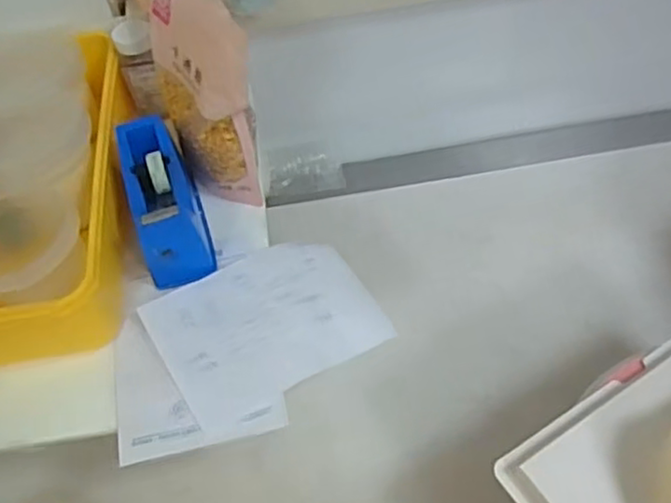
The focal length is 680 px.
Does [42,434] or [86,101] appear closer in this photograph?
[42,434]

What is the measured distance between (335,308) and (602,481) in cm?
24.2

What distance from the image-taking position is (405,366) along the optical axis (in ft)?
2.363

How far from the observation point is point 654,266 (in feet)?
2.544

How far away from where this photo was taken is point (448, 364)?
72.3 centimetres

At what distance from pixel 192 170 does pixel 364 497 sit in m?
0.352

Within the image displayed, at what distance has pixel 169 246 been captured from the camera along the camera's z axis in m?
0.574

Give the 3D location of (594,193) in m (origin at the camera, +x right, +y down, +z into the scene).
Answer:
(0.312, -0.070, 0.811)

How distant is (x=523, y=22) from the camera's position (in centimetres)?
94.6

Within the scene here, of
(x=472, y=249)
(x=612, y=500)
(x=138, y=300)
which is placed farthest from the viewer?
(x=472, y=249)

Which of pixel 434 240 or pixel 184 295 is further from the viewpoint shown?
pixel 434 240

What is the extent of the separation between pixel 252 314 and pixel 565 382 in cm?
34.6

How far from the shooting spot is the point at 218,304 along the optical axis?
580 millimetres

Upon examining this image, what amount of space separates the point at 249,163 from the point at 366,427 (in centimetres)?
28.6

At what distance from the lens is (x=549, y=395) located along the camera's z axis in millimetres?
706

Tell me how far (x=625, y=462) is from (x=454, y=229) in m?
0.341

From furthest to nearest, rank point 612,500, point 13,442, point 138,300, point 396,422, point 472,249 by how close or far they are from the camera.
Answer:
point 472,249 → point 396,422 → point 138,300 → point 13,442 → point 612,500

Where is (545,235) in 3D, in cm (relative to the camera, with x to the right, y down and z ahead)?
(23.9, -1.9, 77.3)

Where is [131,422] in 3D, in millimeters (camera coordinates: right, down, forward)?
(-159, 132, 538)

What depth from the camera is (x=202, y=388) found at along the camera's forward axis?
546mm

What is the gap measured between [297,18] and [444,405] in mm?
425

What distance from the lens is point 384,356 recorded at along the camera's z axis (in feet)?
2.371

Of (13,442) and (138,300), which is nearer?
(13,442)
